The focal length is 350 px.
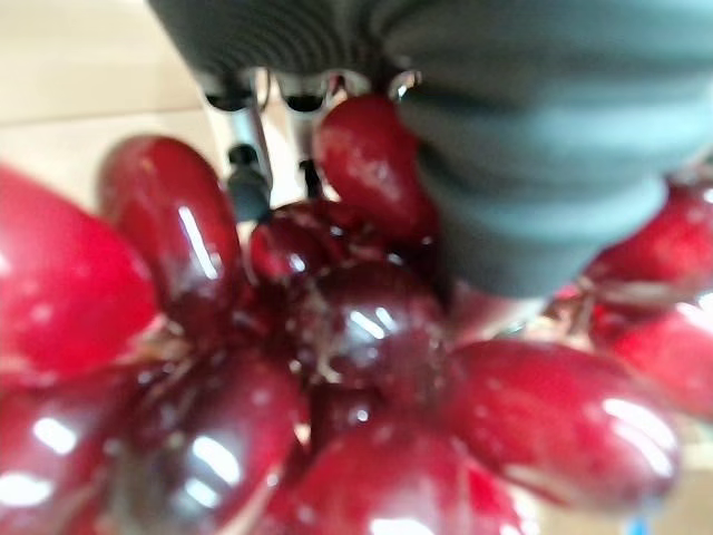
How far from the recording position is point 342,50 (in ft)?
0.236

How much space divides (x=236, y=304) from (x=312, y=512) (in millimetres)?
50

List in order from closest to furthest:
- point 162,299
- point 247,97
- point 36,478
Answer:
point 36,478
point 162,299
point 247,97

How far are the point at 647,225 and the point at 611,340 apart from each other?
0.045 m

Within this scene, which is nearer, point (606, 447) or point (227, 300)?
point (606, 447)

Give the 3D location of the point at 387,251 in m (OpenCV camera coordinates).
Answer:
(0.006, -0.010, 0.093)

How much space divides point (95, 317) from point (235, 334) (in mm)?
30

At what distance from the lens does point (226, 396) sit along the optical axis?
0.068 m

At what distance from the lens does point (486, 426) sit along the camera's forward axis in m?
0.071

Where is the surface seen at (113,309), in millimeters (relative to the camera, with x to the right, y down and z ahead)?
(-49, 4, 68)

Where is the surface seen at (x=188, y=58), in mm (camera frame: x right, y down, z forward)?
(-41, -54, 83)

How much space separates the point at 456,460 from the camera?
7.2cm

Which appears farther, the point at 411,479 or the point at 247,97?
the point at 247,97

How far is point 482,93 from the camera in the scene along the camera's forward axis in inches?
1.95

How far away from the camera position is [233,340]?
0.290 ft

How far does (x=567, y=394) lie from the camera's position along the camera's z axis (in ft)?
0.215

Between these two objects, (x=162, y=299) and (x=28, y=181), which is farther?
(x=162, y=299)

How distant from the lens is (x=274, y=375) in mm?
76

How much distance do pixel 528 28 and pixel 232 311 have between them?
0.081 meters

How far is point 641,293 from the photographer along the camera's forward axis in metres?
0.093

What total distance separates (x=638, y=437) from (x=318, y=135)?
0.097m

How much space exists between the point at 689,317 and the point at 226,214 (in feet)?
0.428

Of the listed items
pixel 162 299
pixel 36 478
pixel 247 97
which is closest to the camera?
pixel 36 478
